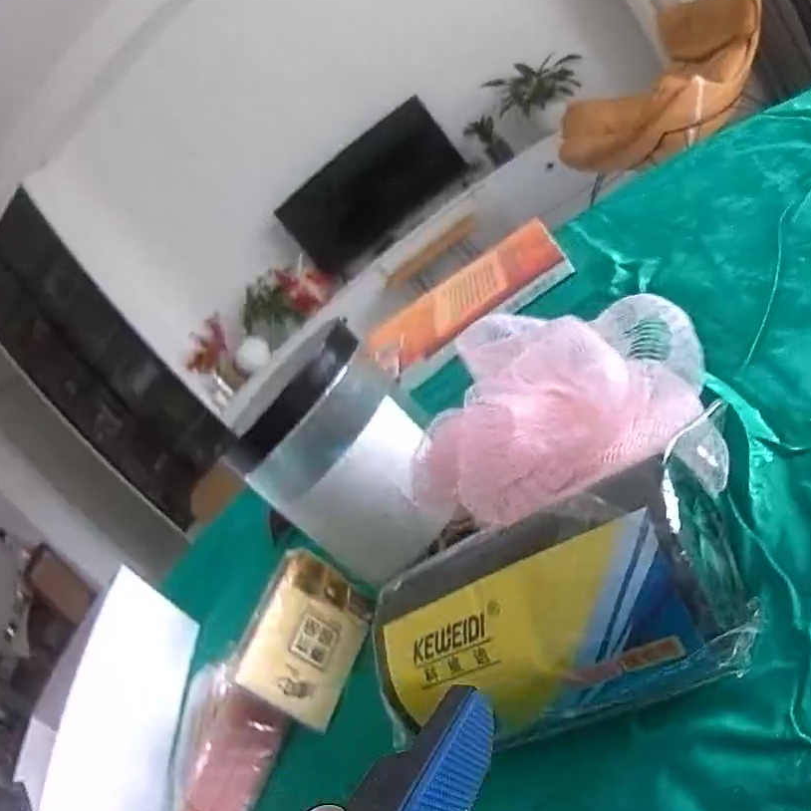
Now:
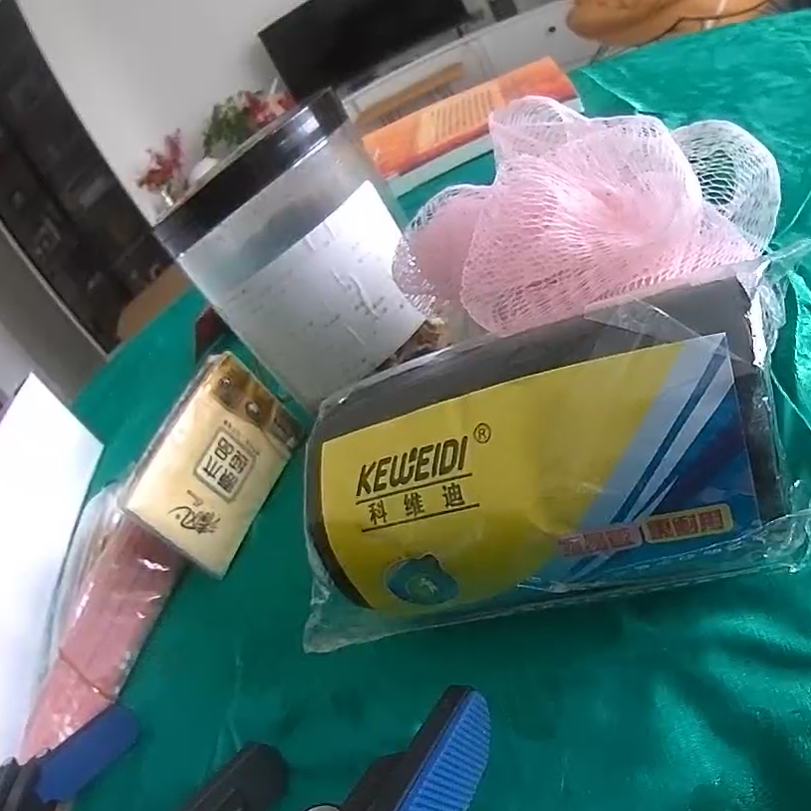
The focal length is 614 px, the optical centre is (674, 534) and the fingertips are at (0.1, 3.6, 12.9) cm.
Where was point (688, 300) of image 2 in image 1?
[621, 483]
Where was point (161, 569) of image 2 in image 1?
[271, 729]
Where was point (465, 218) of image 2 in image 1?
[451, 441]
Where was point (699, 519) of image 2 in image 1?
[659, 649]
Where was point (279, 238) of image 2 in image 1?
[325, 456]
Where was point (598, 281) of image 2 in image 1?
[565, 467]
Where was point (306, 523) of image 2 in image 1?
[381, 686]
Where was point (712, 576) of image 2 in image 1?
[682, 689]
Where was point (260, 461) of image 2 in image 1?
[344, 635]
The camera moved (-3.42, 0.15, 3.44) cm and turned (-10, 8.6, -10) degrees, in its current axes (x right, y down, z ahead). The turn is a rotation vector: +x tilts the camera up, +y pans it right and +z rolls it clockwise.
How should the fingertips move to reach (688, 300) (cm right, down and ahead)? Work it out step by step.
In image 1: (621, 483)
Lens distortion: small
Without the rotation = (621, 483) rotated by (10, -8.6, 10) degrees = (543, 353)
Parallax in x = 543 - 688 = -145 px
Pixels from centre = 543 - 674 = -131 px
Depth = (focal length × move right - pixels from centre × move ahead) / parallax = (614 × (-3.42) - (-131) × 3.44) / (-145) = (-2099.88 - (-450.64)) / (-145) = -1649.24 / (-145) = 11.4 cm
Right of the camera ≈ 0.3 cm
Down from the camera ≈ -4.6 cm
From the fingertips = (right, down, depth) - fingertips = (0.3, -4.6, 11.4) - (0.1, 3.6, 12.9) = (0.2, -8.2, -1.5) cm
If I closed now, would that point be between the fingertips? no
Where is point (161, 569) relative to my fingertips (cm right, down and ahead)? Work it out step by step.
In image 1: (271, 729)
Lens distortion: too large to triangulate
Depth ≈ 19.5 cm
Right of the camera ≈ -22.0 cm
Down from the camera ≈ 1.5 cm
From the fingertips = (right, down, depth) - fingertips = (-22.0, 1.5, 19.5) - (0.1, 3.6, 12.9) = (-22.1, -2.1, 6.6) cm
If I closed now, would that point be between the fingertips? no
